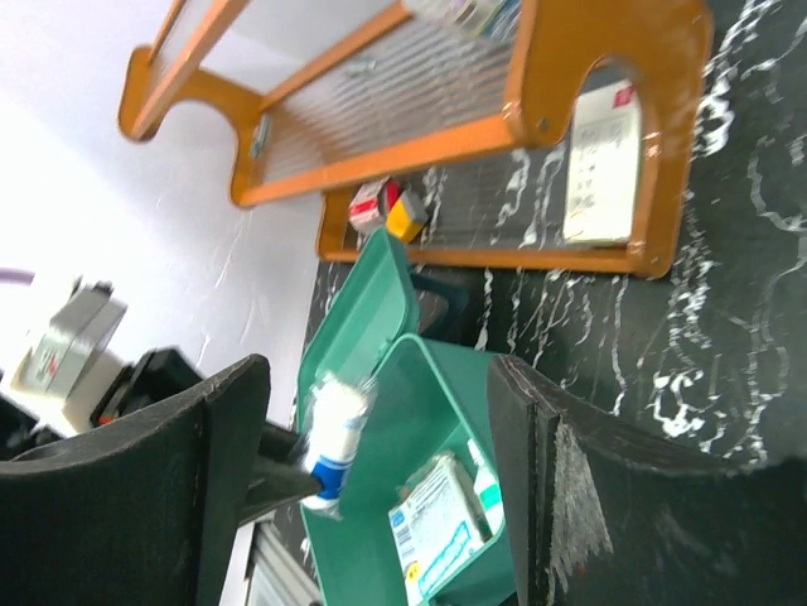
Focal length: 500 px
Question: If the camera image were mistakenly flipped horizontally, would the white bottle at column 492, row 508 appear to the right or left of the gripper?
Answer: left

Question: If you rotated this photo by 180 degrees, would the white bottle at column 492, row 508 be the higher of the two, compared with the lid at column 373, row 309?
Answer: yes

